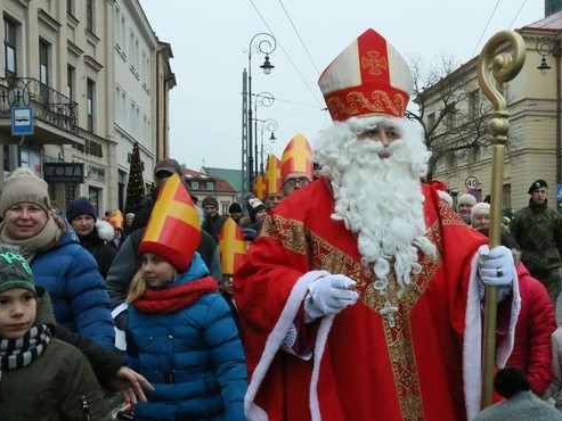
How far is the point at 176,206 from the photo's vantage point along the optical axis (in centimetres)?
391

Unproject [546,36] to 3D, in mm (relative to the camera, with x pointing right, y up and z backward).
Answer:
(14216, 9304, -38972)

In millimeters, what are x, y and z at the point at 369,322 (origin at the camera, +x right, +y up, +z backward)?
(343, -433, -2819)

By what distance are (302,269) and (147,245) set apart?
1116mm

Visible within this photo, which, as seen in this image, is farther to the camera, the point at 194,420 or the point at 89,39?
the point at 89,39

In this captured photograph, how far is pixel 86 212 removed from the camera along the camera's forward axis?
6402 millimetres

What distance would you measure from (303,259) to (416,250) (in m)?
0.45

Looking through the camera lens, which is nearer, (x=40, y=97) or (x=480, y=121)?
(x=40, y=97)

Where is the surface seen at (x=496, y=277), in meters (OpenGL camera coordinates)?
(0.79, -0.24, -2.66)

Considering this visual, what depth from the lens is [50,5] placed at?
2176 cm

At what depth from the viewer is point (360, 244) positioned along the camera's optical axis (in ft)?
9.40

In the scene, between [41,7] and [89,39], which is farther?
[89,39]

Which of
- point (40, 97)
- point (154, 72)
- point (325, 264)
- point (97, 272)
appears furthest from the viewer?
point (154, 72)

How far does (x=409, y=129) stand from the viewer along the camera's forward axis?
124 inches

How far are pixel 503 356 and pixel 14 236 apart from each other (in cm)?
229

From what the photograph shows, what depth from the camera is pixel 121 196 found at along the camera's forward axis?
32.5m

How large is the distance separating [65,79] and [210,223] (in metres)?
16.1

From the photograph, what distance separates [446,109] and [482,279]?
1315 inches

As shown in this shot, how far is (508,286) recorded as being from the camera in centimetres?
278

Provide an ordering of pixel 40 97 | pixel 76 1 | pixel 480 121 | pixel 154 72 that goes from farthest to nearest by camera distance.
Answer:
pixel 154 72 > pixel 480 121 > pixel 76 1 > pixel 40 97

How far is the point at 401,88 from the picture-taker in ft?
10.4

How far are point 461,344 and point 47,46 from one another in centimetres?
2085

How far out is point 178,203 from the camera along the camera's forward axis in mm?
3920
